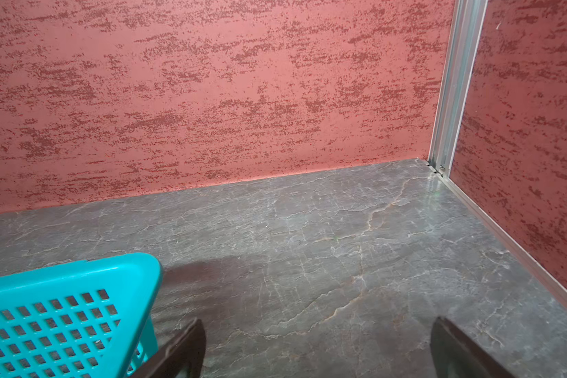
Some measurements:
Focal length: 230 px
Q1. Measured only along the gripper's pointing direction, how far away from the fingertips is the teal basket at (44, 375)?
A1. 4.8 centimeters

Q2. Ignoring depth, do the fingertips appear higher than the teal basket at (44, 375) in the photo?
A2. Yes

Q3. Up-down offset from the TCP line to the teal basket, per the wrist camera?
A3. Down 11.6 centimeters

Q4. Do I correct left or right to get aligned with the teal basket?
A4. Left

